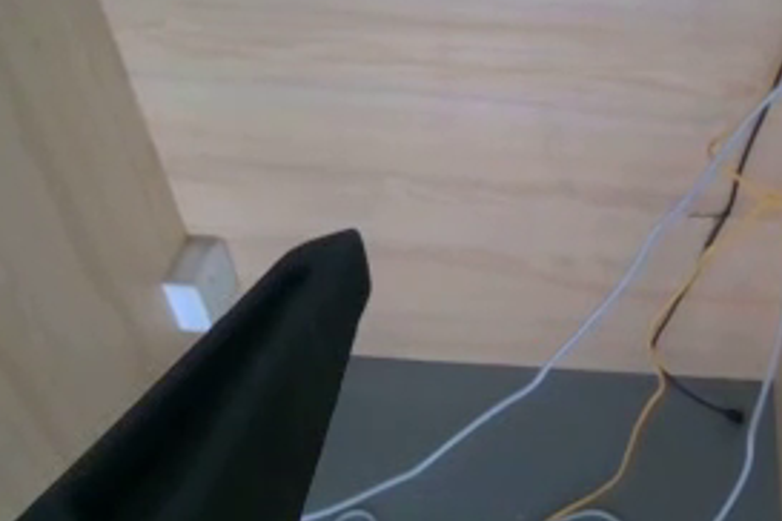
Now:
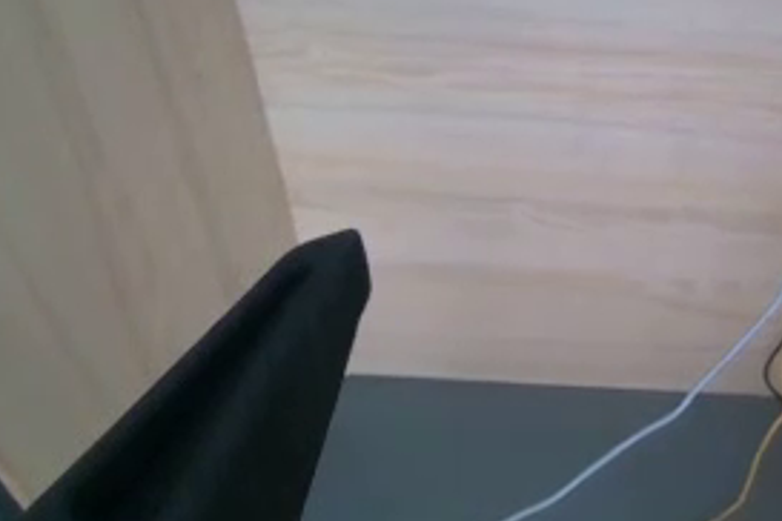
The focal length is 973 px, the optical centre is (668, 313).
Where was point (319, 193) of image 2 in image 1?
[193, 166]
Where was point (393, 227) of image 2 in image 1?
[271, 202]
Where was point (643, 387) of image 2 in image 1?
[529, 365]
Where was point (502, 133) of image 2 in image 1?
[365, 105]
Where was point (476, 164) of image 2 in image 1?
[344, 137]
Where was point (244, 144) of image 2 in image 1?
[102, 112]
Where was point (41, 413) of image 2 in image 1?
out of view
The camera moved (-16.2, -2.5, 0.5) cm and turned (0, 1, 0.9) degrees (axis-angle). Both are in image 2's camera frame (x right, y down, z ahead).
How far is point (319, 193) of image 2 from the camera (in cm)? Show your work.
In image 1: (193, 166)
Lens distortion: small
With the camera's turn undone = (193, 166) rotated by (0, -1, -0.9) degrees = (170, 172)
Parallax in x = 170 - 319 = -149 px
Pixels from centre = 170 - 668 = -498 px
Depth = (focal length * move right - pixels from centre * move ahead) / parallax = (973 * (-16.2) - (-498) * 0.5) / (-149) = (-15762.6 - (-249)) / (-149) = -15513.6 / (-149) = 104.1 cm
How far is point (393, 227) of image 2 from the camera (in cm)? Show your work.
In image 1: (271, 202)
Lens distortion: small
With the camera's turn undone = (271, 202) rotated by (0, -1, -0.9) degrees = (249, 208)
Parallax in x = 249 - 393 = -144 px
Pixels from centre = 249 - 668 = -419 px
Depth = (focal length * move right - pixels from centre * move ahead) / parallax = (973 * (-16.2) - (-419) * 0.5) / (-144) = (-15762.6 - (-209.5)) / (-144) = -15553.1 / (-144) = 108.0 cm
